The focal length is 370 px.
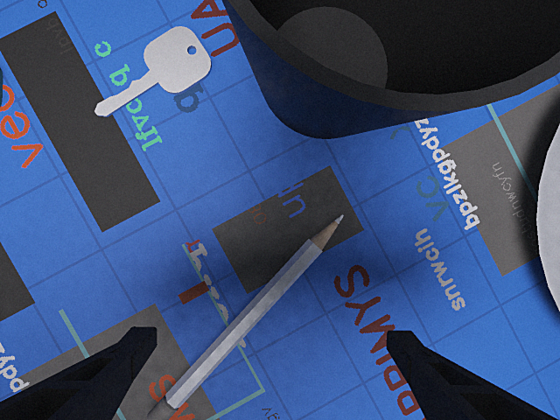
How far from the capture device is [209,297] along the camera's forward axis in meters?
0.17

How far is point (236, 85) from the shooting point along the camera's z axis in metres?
0.17

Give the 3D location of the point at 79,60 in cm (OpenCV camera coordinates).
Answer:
(-8.7, -6.5, 16.2)

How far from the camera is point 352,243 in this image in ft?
0.56

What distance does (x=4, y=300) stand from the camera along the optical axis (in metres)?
0.16

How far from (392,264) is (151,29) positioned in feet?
0.49

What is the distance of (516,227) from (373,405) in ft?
0.35

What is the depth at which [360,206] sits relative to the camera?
6.69 inches

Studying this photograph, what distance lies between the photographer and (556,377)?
17.7 cm

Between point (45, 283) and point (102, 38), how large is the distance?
110 mm

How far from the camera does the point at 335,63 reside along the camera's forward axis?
16.4 cm

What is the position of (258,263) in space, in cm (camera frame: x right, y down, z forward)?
(-1.0, 2.4, 16.8)

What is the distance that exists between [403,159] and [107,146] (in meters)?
0.13

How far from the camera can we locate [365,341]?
0.17 meters
